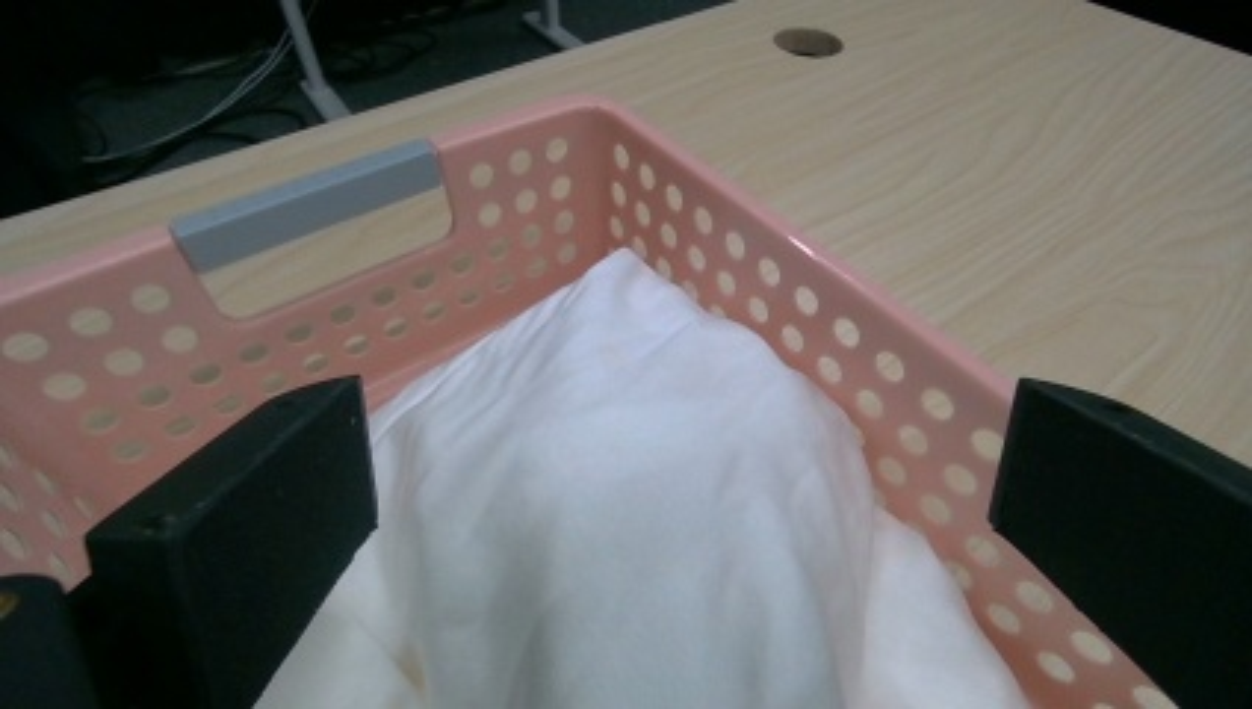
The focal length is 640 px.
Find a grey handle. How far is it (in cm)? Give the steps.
Position in the image: (264, 220)
Opposite edges: (181, 248), (436, 163)
Size in the image = sqrt((436 - 181)^2 + (248 - 163)^2) = 269 px
Physical size ≈ 7.8 cm
Depth = focal length * physical size / size in the image = 640 * 7.8 / 269 = 18.6 cm
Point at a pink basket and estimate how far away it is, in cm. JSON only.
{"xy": [137, 370], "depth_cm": 18.9}
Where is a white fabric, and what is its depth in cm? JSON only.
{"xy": [636, 553], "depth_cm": 12.5}
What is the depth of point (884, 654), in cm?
16.5
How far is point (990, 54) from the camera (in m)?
0.452
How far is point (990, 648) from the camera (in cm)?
17.2
